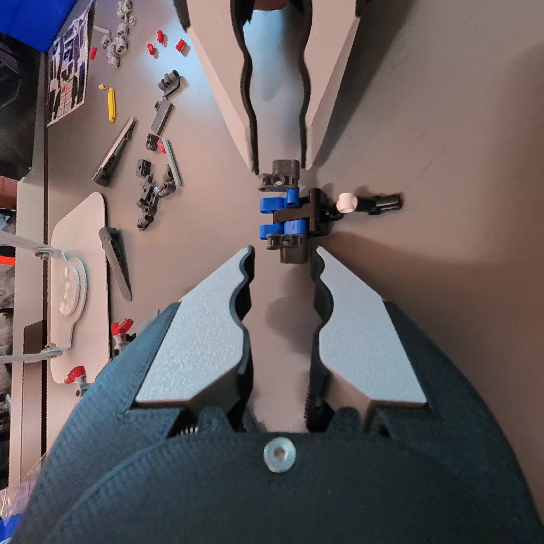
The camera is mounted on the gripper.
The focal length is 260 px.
distance from camera to point (543, 253)? Give it in inches. No need to be exact. Answer: Approx. 4 in
Quick one: depth of point (136, 16)? Give it in inches. No need to be exact. Answer: Approx. 12 in
If you stretched a string from point (126, 132) straight to point (137, 32), how long would it be? Give it in inches. No need to be exact. Answer: Approx. 5 in
From where the camera stands, is point (126, 132) or point (526, 15) closer? Answer: Point (526, 15)
Does the gap between the lens and point (421, 163) exceed 2 in? Answer: Yes
Need depth of point (137, 32) from the camera. Give it in inches. No need to be exact. Answer: Approx. 12 in
Need depth of point (70, 48) from the camera. Give it in inches. No need to be exact. Answer: Approx. 17 in
